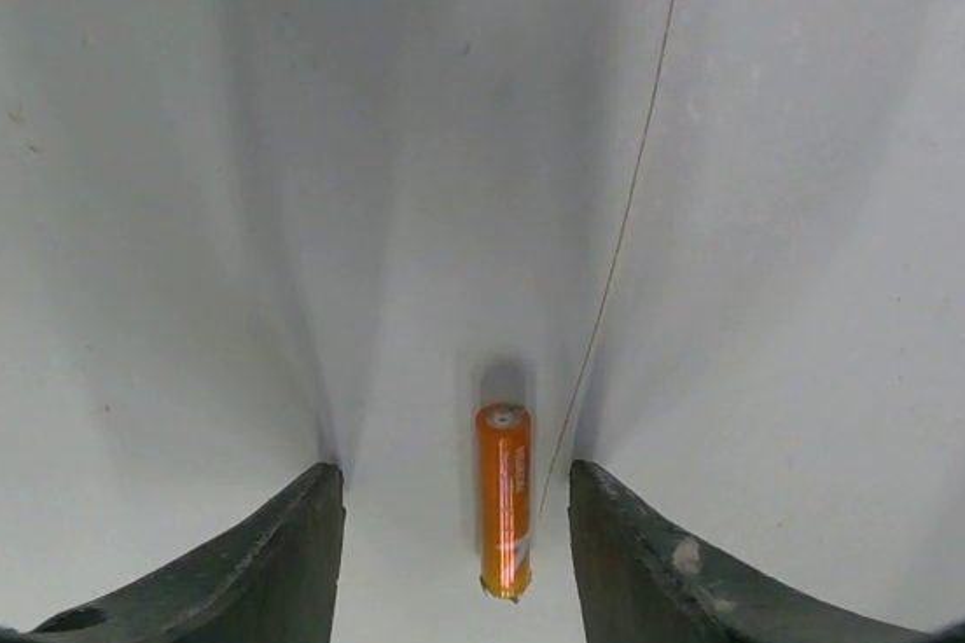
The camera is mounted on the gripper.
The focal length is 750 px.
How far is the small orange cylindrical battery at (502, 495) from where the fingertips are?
1.0 centimetres
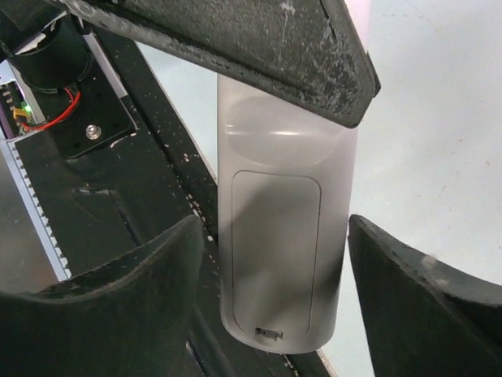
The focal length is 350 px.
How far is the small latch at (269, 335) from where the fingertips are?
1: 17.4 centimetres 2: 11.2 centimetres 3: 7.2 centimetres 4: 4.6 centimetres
4
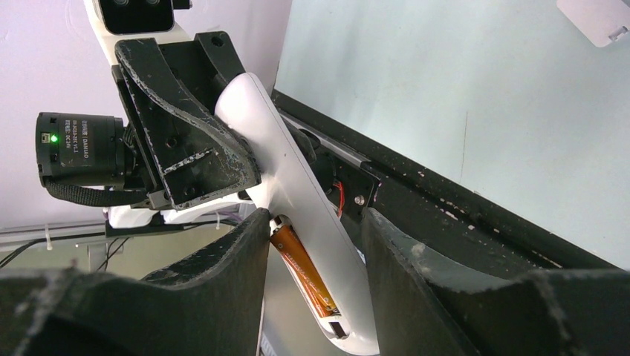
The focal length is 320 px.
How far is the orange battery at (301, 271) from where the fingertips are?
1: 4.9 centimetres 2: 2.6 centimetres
2
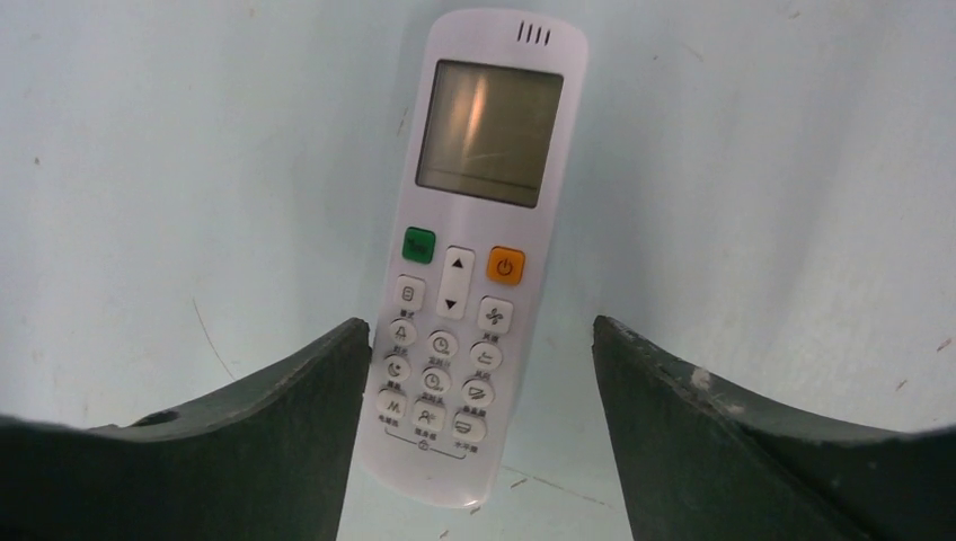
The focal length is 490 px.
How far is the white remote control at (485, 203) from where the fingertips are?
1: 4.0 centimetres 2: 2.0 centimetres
1
